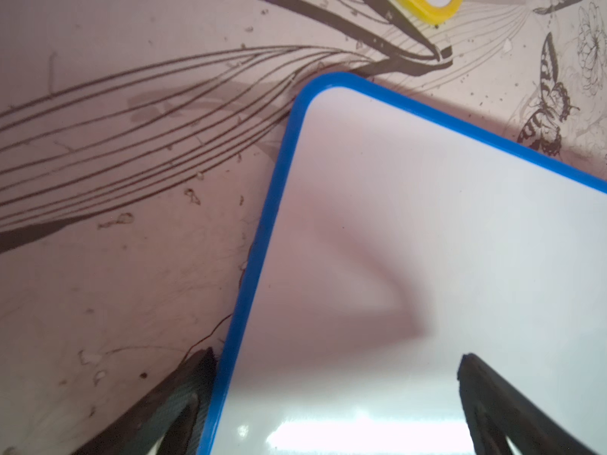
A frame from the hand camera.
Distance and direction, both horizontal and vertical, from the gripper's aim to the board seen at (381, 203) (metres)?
right 0.02 / up 0.04
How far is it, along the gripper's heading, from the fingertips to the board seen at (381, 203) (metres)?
0.05
